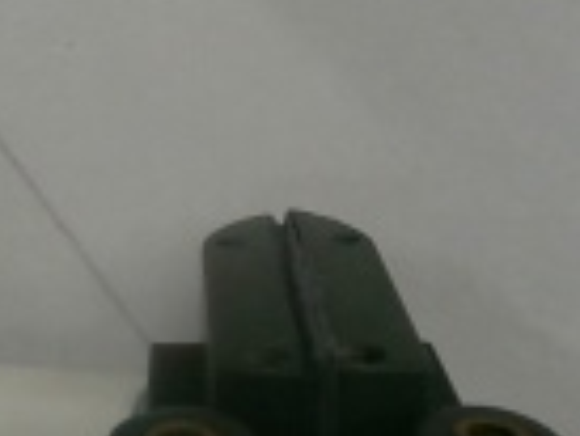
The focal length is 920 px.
Which is farther out, the spot at (433, 370) or the spot at (86, 251)? Answer: the spot at (86, 251)
The spot at (213, 222) nearer to the lens than the spot at (353, 323)? (yes/no) Answer: no
Measure the straight-line distance from the spot at (86, 251) to the spot at (213, 222). Answer: 0.7 in
Give the depth of the spot at (472, 264) relative to the camera. Answer: 4.8 in
depth from camera for the spot at (417, 19) Answer: 5.3 in
Please report the distance between the lens and the spot at (340, 107). Answer: 5.1 in
